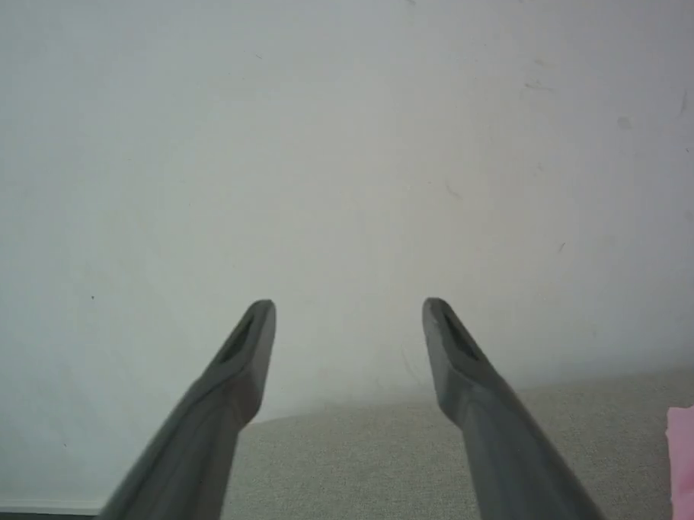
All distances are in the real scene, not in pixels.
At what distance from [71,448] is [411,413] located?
2.449 ft

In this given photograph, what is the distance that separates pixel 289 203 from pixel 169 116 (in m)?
0.187

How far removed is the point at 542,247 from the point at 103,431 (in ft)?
2.738

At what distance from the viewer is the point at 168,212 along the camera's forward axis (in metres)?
0.529

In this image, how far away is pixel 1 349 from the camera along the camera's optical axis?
699 mm

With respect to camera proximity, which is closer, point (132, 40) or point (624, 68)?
point (624, 68)

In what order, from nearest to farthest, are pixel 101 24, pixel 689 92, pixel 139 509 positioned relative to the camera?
pixel 139 509, pixel 689 92, pixel 101 24

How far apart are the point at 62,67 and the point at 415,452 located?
633 millimetres

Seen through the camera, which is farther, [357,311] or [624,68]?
[357,311]

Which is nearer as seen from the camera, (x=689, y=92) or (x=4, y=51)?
(x=689, y=92)

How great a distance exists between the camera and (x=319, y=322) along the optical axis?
1.798 feet

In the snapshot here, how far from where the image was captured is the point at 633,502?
0.250m

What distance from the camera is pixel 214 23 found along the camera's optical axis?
42.9 cm

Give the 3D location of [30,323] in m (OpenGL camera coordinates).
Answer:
(-0.553, -0.112, -0.660)

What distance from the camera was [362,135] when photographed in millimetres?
442

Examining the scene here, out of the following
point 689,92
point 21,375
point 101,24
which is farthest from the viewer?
point 21,375

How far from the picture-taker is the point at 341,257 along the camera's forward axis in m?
0.504

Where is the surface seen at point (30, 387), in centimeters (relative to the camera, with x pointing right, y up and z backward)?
(-60.6, -24.6, -72.3)

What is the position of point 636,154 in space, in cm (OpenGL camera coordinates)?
(32.0, 11.7, -39.0)

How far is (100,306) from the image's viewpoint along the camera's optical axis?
0.614 m

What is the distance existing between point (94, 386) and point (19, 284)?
8.53 inches

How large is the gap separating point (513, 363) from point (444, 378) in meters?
0.498

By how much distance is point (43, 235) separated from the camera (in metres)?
0.584
